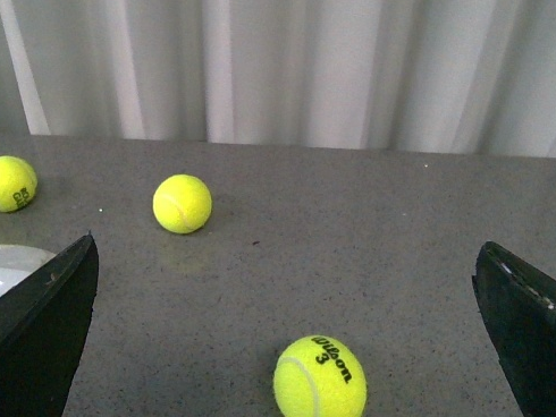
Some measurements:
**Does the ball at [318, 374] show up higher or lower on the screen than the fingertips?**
Lower

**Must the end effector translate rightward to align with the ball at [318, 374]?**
Yes

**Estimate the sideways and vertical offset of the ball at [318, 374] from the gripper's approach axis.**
Right: 44 millimeters, then down: 219 millimeters

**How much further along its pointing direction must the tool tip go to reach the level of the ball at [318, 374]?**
115 millimeters

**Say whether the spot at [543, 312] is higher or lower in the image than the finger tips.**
Lower

